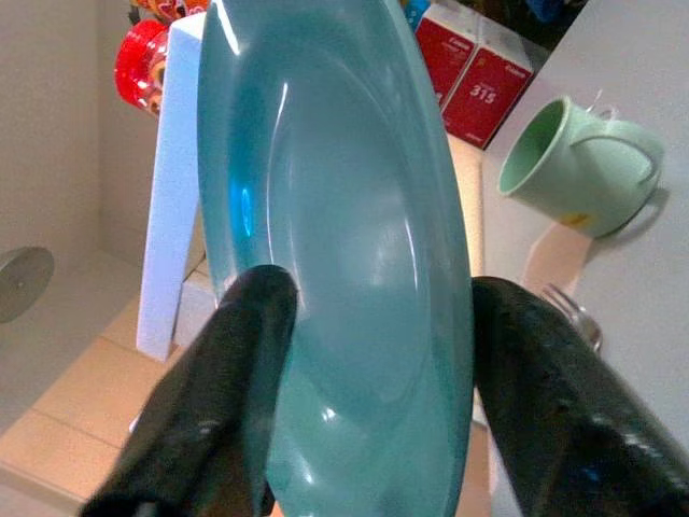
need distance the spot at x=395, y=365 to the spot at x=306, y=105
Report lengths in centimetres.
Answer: around 9.0 centimetres
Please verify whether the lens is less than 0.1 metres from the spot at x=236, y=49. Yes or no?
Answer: no
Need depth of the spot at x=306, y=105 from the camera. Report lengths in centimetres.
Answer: around 14.8 centimetres
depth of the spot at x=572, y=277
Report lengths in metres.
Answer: around 0.333 metres
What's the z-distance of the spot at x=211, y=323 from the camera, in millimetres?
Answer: around 72 millimetres
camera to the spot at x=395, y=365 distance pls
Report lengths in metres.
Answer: around 0.124 metres
